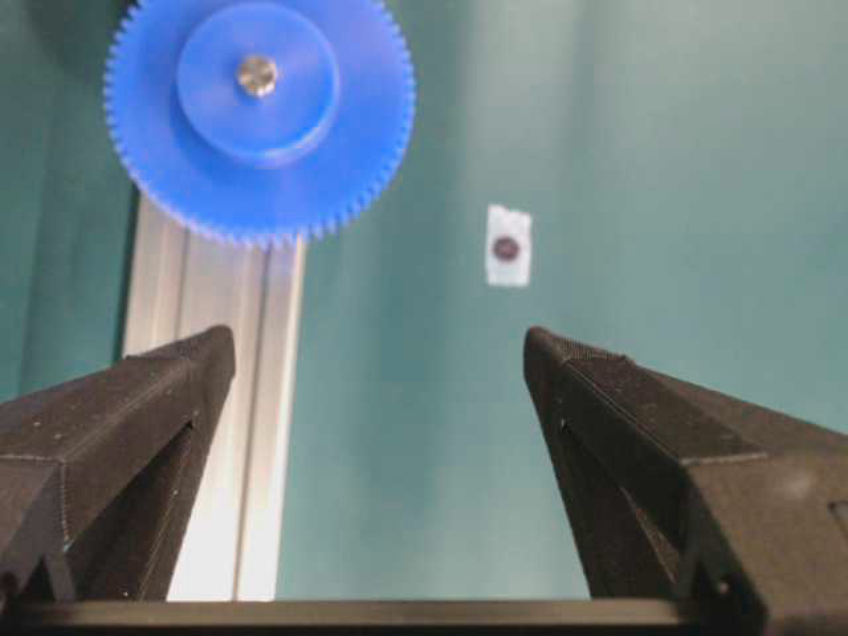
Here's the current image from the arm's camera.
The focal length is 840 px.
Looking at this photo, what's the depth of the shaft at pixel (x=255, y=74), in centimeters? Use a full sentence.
The camera sees the shaft at pixel (x=255, y=74) at a depth of 25.4 centimeters.

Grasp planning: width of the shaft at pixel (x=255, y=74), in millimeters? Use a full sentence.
The real-world width of the shaft at pixel (x=255, y=74) is close to 12 millimeters.

